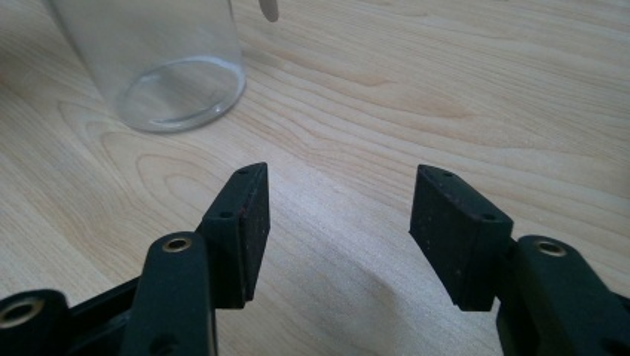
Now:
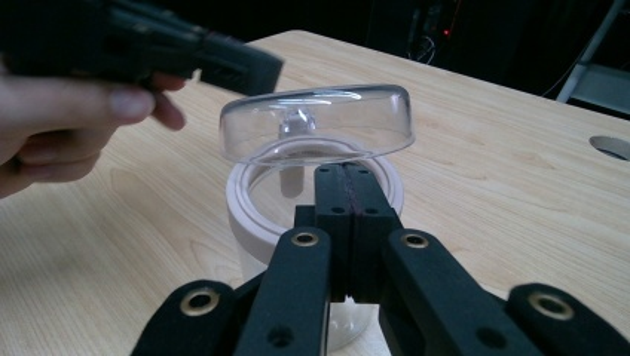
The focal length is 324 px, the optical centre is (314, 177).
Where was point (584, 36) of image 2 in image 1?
out of view
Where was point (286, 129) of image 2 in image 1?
out of view
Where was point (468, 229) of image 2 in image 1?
[398, 63]
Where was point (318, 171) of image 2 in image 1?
moved
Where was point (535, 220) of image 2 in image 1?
[477, 49]
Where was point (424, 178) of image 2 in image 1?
[353, 20]
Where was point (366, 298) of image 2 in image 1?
on the gripper
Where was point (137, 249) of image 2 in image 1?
out of view
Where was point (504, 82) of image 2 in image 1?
out of view
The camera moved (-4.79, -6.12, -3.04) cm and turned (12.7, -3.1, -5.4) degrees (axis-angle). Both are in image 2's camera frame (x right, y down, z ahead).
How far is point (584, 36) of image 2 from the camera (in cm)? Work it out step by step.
Match in image 1: out of view, so can't triangulate
Estimated depth ≈ 126.0 cm
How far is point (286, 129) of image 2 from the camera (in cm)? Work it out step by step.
Match in image 1: out of view, so can't triangulate
Estimated depth ≈ 11.4 cm
